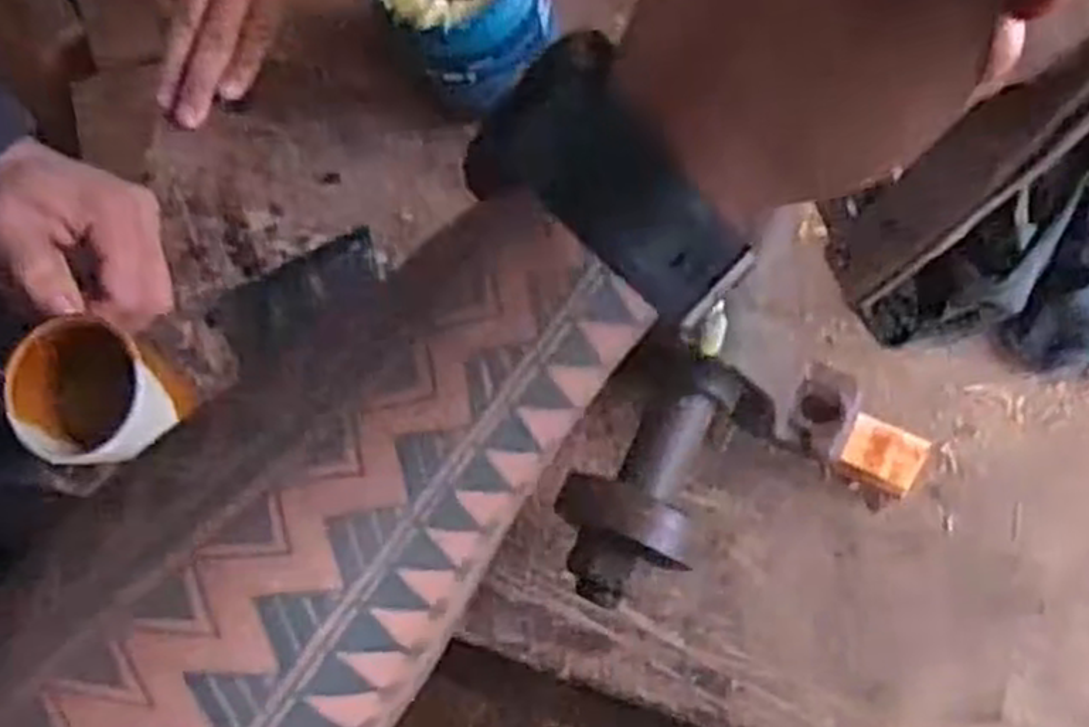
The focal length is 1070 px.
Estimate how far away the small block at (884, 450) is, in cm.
56.2
